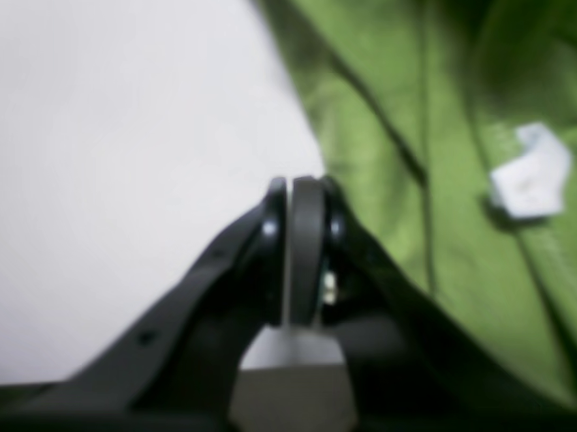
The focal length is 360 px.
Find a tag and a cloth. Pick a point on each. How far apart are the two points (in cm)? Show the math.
Tag: pixel (529, 179), depth ≈ 11.1 cm
Cloth: pixel (428, 68), depth ≈ 11.1 cm
Offset in the image plane ≈ 4.7 cm
Depth offset = 11.1 - 11.1 = 0.0 cm
Straight-line distance = √(offset in the image plane² + depth offset²) = √(4.7² + 0.0²) = 4.7 cm
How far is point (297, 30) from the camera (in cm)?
10.3
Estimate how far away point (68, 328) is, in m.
0.15
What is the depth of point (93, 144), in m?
0.12
